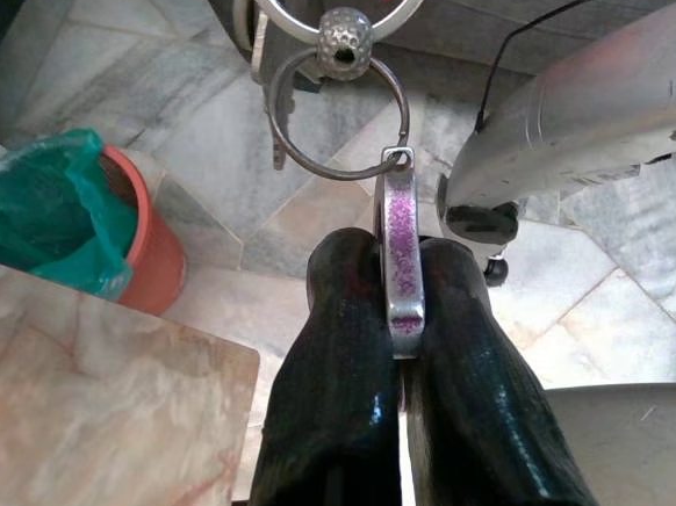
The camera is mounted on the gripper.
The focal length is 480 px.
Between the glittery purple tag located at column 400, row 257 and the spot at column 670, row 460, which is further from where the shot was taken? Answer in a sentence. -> Ranking the spot at column 670, row 460 and the glittery purple tag located at column 400, row 257 by depth, the farther comes out as the spot at column 670, row 460.
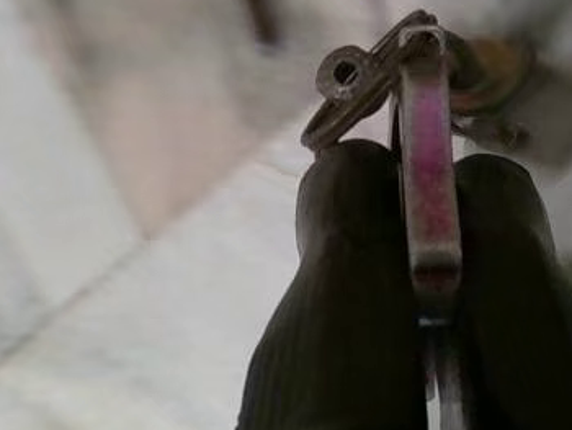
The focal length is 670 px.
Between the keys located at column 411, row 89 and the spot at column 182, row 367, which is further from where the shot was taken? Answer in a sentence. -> Ranking the spot at column 182, row 367 and the keys located at column 411, row 89 by depth, the farther comes out as the spot at column 182, row 367.
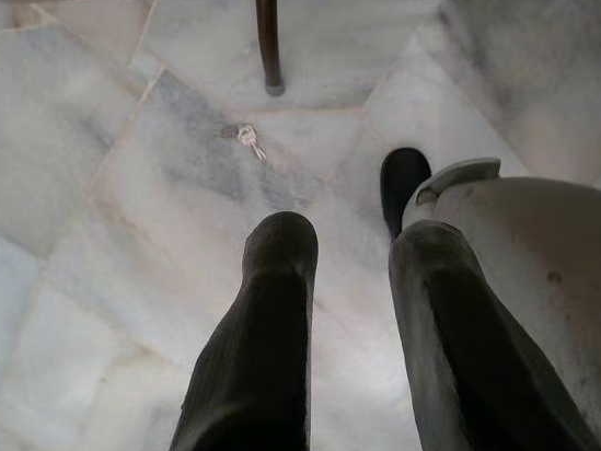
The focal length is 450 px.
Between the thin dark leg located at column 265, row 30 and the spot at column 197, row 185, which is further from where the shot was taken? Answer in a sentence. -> Ranking the spot at column 197, row 185 and the thin dark leg located at column 265, row 30 by depth, the farther comes out as the spot at column 197, row 185.
